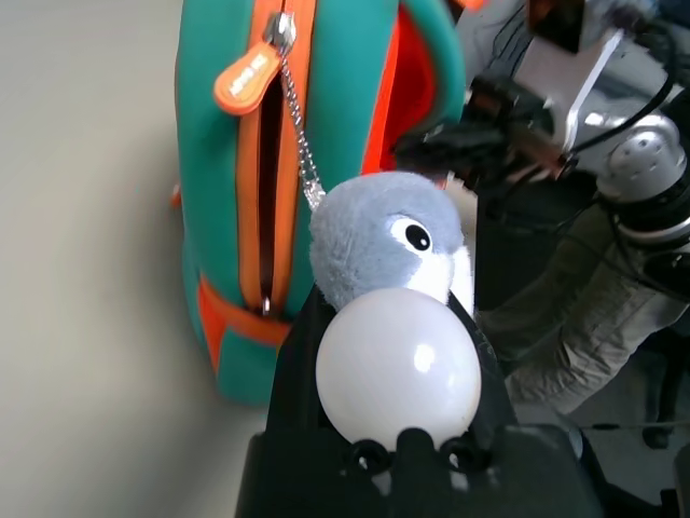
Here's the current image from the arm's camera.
Question: Camera-wise, the point at [311, 337] or the point at [273, 442], which is closer?
Answer: the point at [273, 442]

Question: Camera-wise, the point at [583, 82] or the point at [484, 412], which is closer?
Answer: the point at [484, 412]

Question: Camera-wise, the point at [307, 144] or the point at [625, 117], which is closer?
Answer: the point at [307, 144]

Question: What's the z-distance of the point at [486, 119] from the camera?
Answer: 11.1 in

Question: Any idea how far the point at [583, 82] is from the point at [484, 412]?
Answer: 10.1 in

